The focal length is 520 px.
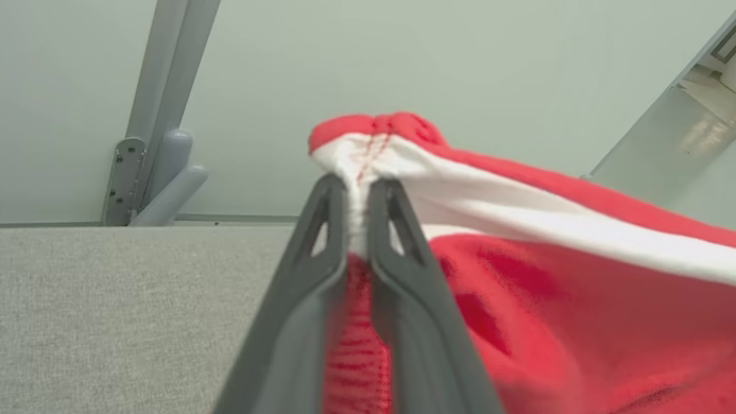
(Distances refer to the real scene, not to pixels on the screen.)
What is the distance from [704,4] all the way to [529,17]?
0.422m

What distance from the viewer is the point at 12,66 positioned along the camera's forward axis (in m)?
0.509

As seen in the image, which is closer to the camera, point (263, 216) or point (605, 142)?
point (263, 216)

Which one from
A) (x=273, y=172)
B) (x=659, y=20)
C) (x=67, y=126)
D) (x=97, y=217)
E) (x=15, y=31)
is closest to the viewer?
(x=15, y=31)

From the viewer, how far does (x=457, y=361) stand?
64 millimetres

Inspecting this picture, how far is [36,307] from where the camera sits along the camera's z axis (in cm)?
30.9

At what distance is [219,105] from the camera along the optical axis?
2.202 feet

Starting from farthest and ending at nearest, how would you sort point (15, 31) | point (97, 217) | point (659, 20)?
1. point (659, 20)
2. point (97, 217)
3. point (15, 31)

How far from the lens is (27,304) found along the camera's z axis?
30.8cm

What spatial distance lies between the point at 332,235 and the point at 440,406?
0.106 feet

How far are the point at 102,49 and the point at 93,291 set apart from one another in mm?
327

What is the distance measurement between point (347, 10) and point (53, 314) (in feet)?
1.620

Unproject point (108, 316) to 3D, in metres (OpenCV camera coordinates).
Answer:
(-0.163, 0.069, 0.324)

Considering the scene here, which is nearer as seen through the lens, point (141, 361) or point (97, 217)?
point (141, 361)

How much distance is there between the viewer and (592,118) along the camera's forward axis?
1075 mm

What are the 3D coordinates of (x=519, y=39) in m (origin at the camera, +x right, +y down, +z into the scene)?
(0.244, -0.269, 0.822)

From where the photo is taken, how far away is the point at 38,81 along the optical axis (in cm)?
53.3

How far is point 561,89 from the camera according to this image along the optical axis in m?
0.962

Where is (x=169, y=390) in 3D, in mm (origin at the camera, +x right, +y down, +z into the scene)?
(-116, 107, 307)

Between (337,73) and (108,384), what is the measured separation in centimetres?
52.2

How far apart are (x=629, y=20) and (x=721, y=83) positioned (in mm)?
3607

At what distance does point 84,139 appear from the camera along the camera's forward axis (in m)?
0.611

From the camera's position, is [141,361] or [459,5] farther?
[459,5]
